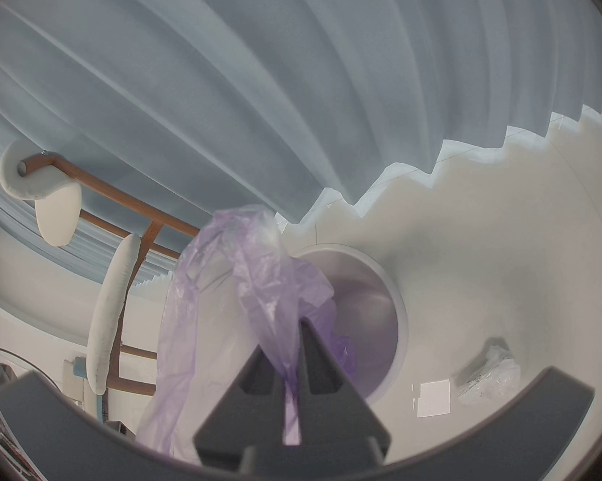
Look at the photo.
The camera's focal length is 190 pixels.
From the camera's point of view, which is nearer: point 330,202 or point 248,86?
Answer: point 248,86
From the camera's point of view, which is nearer: point 176,146 or point 332,237?
Answer: point 176,146
From the camera's point of view, which is nearer: point 330,63 or point 380,198?
Answer: point 330,63
Is the gap between the camera and point 308,203 smaller than 20 cm?
Answer: no
How far is point 380,198 to point 248,86? Use centimeters.
Answer: roughly 43.3 cm
How far apart, point to point, are point 332,237 and point 308,203? Use centimeters.
Answer: About 13.0 cm apart.
Give me the direct distance from point 330,202 to point 176,146. Use centimeters.
Answer: Just about 48.7 cm.
